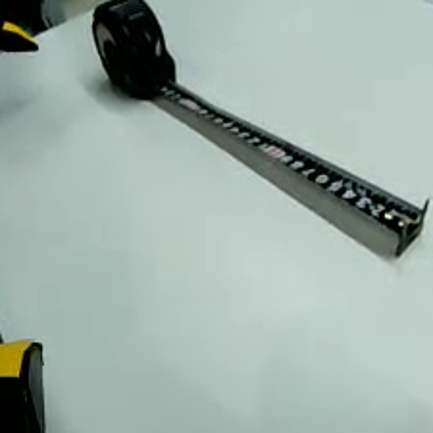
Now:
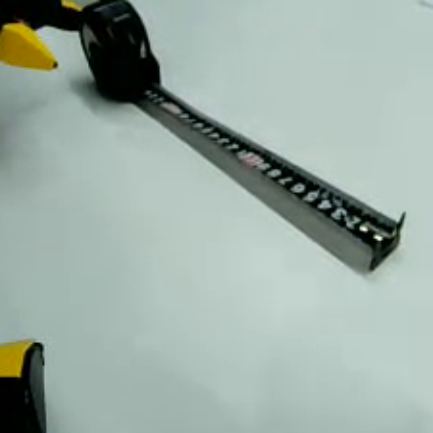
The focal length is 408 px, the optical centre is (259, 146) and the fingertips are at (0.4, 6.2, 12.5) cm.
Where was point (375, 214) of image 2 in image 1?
[399, 202]
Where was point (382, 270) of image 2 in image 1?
[407, 255]
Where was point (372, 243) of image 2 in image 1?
[397, 229]
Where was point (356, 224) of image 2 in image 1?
[381, 212]
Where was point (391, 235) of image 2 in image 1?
[415, 222]
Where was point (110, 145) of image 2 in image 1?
[127, 141]
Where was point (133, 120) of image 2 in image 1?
[150, 116]
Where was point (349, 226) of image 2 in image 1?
[374, 214]
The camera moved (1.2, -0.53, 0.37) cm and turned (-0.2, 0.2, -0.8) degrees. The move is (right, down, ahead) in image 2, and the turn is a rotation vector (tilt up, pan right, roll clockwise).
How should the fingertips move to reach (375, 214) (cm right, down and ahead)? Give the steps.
Same point in image 1: (399, 202)
Lens distortion: small
With the camera's turn undone = (399, 202) rotated by (0.2, -0.2, 0.8) degrees = (397, 202)
Parallax in x = 397 - 375 = 22 px
Pixels from centre = 397 - 259 = 138 px
Depth = (focal length * move right - pixels from centre * move ahead) / parallax = (408 * 1.2 - 138 * 0.37) / 22 = (489.6 - 51.06) / 22 = 438.54 / 22 = 19.9 cm
Right of the camera ≈ 5.9 cm
Down from the camera ≈ 3.5 cm
Offset = (right, down, depth) - fingertips = (5.9, 3.5, 19.9) - (0.4, 6.2, 12.5) = (5.5, -2.7, 7.4) cm
Between the fingers? no
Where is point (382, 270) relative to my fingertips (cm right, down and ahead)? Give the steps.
Same point in image 1: (407, 255)
Lens distortion: too large to triangulate
Depth ≈ 17.9 cm
Right of the camera ≈ 5.7 cm
Down from the camera ≈ 5.8 cm
Offset = (right, down, depth) - fingertips = (5.7, 5.8, 17.9) - (0.4, 6.2, 12.5) = (5.3, -0.4, 5.4) cm
Between the fingers? no
